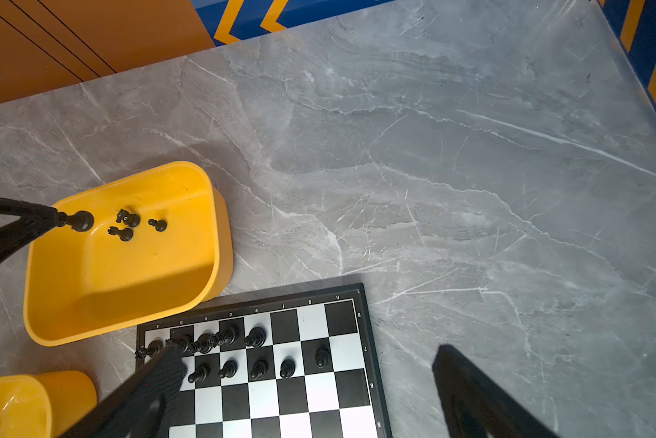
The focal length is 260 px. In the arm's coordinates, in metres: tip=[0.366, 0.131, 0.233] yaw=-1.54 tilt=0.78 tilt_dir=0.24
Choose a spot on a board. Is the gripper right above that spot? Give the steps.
Board: at (319, 409)
Spot straight below the gripper: (341, 314)
Offset right in the picture ≈ -0.026 m
Offset up in the picture ≈ -0.085 m
Picture right, in the arm's axes = (cos(yaw), sin(yaw)) = (cos(-1.54), sin(-1.54)) = (0.031, -1.000)
Picture up, in the arm's axes = (-sin(yaw), cos(yaw)) = (1.000, 0.031)
Move = offset right × picture right + offset up × picture up = -0.026 × (0.031, -1.000) + (-0.085) × (1.000, 0.031) = (-0.086, 0.023) m
New position = tip + move = (0.366, 0.131) + (-0.086, 0.023) = (0.280, 0.154) m
Length of the move = √((-0.086)² + 0.023²) = 0.089 m
Lined up (within 0.02 m)? 0.089 ≥ 0.02, so no
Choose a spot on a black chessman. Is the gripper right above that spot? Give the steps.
Black chessman: at (255, 340)
Spot straight below the gripper: (341, 314)
Offset right in the picture ≈ -0.091 m
Offset up in the picture ≈ -0.023 m
Picture right, in the arm's axes = (cos(yaw), sin(yaw)) = (cos(-1.54), sin(-1.54)) = (0.031, -1.000)
Picture up, in the arm's axes = (-sin(yaw), cos(yaw)) = (1.000, 0.031)
Move = offset right × picture right + offset up × picture up = -0.091 × (0.031, -1.000) + (-0.023) × (1.000, 0.031) = (-0.026, 0.090) m
New position = tip + move = (0.366, 0.131) + (-0.026, 0.090) = (0.340, 0.221) m
Length of the move = √((-0.026)² + 0.090²) = 0.094 m
Lined up (within 0.02 m)? 0.094 ≥ 0.02, so no
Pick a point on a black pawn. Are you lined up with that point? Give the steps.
Black pawn: at (288, 366)
Spot straight below the gripper: (341, 314)
Offset right in the picture ≈ -0.056 m
Offset up in the picture ≈ -0.047 m
Picture right, in the arm's axes = (cos(yaw), sin(yaw)) = (cos(-1.54), sin(-1.54)) = (0.031, -1.000)
Picture up, in the arm's axes = (-sin(yaw), cos(yaw)) = (1.000, 0.031)
Move = offset right × picture right + offset up × picture up = -0.056 × (0.031, -1.000) + (-0.047) × (1.000, 0.031) = (-0.049, 0.055) m
New position = tip + move = (0.366, 0.131) + (-0.049, 0.055) = (0.317, 0.186) m
Length of the move = √((-0.049)² + 0.055²) = 0.074 m
Lined up (within 0.02 m)? 0.074 ≥ 0.02, so no
